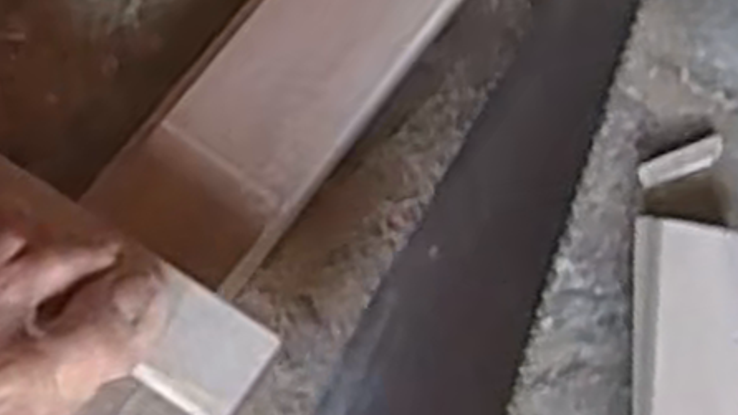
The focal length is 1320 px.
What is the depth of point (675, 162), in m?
0.530
